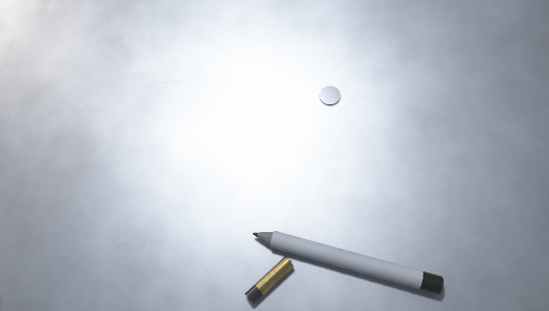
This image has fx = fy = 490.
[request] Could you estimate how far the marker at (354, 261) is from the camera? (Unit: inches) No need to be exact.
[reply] 15 in.
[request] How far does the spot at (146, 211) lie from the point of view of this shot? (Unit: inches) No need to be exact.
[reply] 17 in.
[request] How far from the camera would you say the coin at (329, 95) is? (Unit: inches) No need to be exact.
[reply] 18 in.
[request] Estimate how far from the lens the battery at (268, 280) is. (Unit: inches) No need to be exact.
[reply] 15 in.
